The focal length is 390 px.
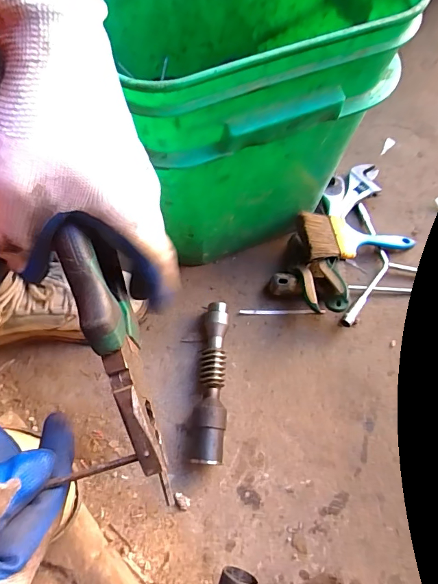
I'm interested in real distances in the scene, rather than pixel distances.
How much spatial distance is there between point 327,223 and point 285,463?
1.109ft

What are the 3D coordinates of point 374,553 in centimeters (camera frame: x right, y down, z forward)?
(18.9, 31.8, 47.8)

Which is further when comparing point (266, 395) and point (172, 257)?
point (266, 395)

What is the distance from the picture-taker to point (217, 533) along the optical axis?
0.48 m

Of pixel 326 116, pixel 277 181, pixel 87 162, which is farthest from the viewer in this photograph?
pixel 277 181

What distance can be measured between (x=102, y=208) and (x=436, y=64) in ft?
2.71

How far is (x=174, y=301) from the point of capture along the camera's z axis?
0.59 m

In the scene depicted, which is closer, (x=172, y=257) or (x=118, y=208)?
(x=118, y=208)

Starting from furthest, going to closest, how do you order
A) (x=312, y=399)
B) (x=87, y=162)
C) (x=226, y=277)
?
(x=226, y=277) → (x=312, y=399) → (x=87, y=162)

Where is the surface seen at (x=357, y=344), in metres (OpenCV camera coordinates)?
(0.200, 0.076, 0.570)

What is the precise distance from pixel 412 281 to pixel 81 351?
0.50 m

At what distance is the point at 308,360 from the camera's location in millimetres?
558

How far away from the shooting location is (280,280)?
0.57 metres

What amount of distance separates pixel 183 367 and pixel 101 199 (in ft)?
1.27

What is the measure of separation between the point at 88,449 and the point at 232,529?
0.676 ft

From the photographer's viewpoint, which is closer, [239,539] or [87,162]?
[87,162]

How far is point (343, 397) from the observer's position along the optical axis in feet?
1.77

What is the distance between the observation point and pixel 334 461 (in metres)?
0.51

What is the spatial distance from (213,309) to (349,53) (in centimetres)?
33.6

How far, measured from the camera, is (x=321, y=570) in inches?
18.41

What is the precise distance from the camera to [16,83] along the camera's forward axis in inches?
6.86

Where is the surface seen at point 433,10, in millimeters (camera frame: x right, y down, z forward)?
(424, -556, 782)

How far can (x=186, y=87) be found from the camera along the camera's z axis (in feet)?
0.96
